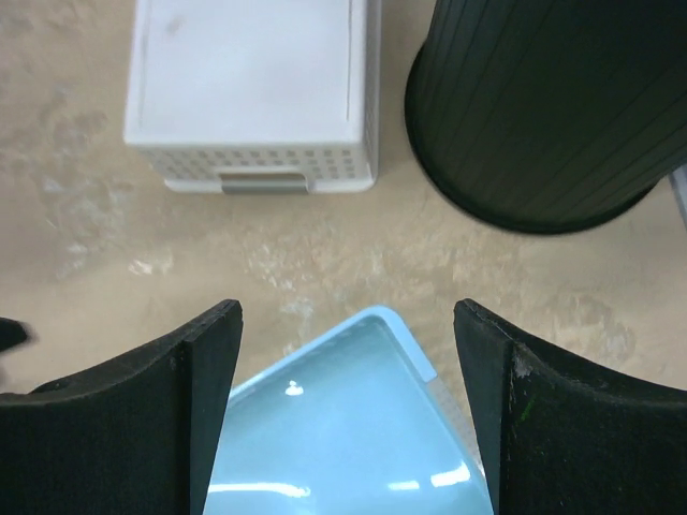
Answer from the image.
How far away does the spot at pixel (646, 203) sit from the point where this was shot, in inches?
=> Around 14.4 in
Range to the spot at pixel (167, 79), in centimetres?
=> Around 32.8 cm
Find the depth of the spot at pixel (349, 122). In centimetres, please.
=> Around 31.1 cm
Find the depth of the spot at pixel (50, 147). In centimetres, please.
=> Around 42.5 cm
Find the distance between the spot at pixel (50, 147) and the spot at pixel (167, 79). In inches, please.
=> Around 7.5 in
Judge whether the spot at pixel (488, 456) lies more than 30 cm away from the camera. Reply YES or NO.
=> NO
